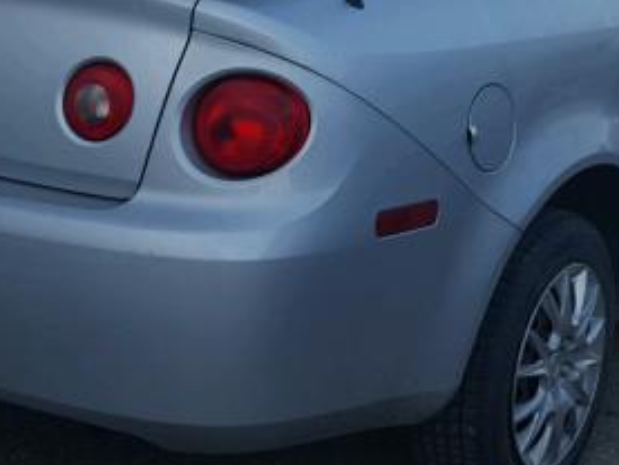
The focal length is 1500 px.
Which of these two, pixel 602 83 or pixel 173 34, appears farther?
pixel 602 83

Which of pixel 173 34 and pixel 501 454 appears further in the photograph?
pixel 501 454

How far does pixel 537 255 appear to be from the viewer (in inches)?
121

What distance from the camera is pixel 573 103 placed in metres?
3.15

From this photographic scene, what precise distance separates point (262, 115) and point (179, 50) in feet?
0.62

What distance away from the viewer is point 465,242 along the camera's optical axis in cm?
285

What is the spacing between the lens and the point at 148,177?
2613 mm

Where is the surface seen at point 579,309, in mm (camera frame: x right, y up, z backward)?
(595, -169, -3311)

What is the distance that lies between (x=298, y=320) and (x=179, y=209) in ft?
0.92

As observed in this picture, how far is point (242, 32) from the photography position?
2572 millimetres

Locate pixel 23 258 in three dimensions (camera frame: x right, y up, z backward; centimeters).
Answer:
(-50, -4, -263)

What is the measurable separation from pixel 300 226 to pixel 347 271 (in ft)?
0.45

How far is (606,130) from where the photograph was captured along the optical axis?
3.27 metres

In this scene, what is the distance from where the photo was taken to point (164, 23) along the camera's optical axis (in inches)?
103

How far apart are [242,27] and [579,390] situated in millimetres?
1281

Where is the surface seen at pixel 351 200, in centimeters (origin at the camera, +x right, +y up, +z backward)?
(7, 6, -260)

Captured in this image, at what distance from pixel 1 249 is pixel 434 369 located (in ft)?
2.77

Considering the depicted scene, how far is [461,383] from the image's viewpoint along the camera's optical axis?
9.82 feet

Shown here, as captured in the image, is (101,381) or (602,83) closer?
(101,381)

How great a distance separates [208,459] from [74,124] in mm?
1049

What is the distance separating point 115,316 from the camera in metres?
2.59
